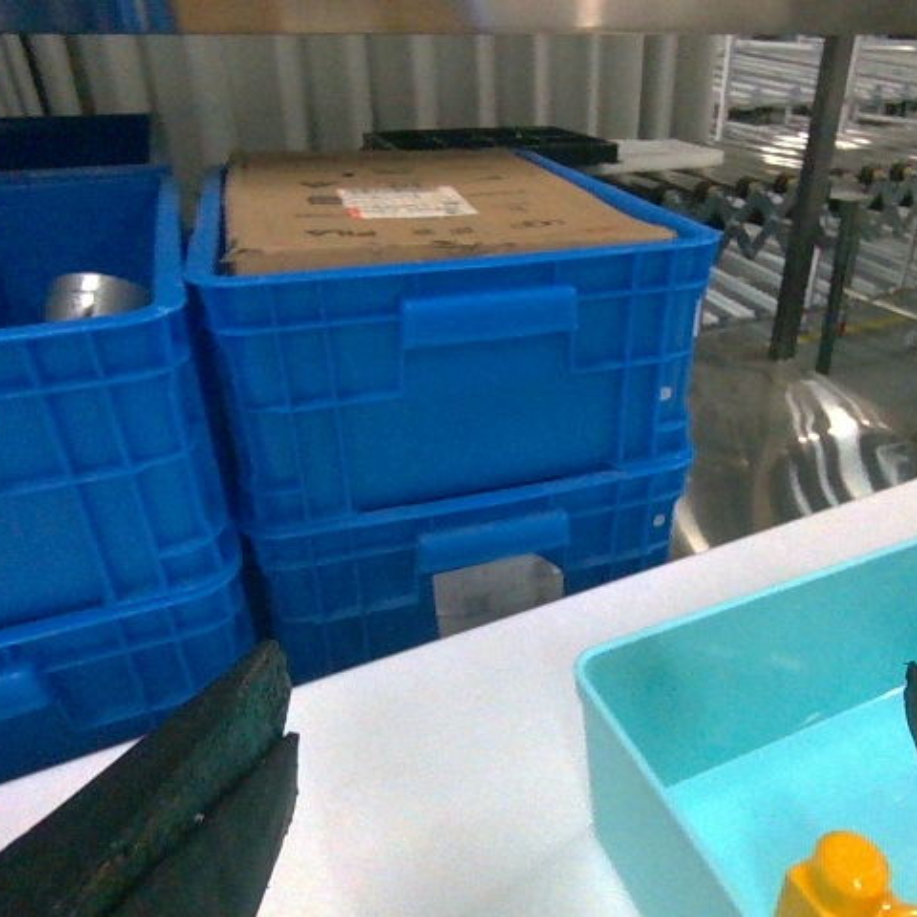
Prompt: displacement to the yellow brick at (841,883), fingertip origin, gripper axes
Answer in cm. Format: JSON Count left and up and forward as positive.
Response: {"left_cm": -9.7, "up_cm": -19.0, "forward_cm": 8.5}

